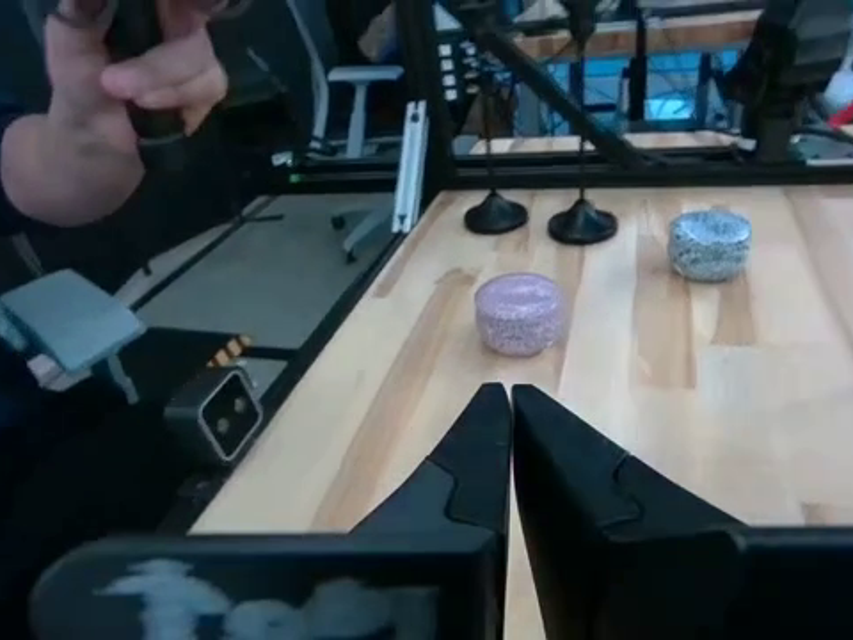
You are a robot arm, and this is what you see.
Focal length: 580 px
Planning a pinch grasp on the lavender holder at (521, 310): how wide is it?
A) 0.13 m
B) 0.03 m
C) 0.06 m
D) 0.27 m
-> C
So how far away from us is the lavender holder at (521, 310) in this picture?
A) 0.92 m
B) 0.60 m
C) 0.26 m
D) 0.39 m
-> D
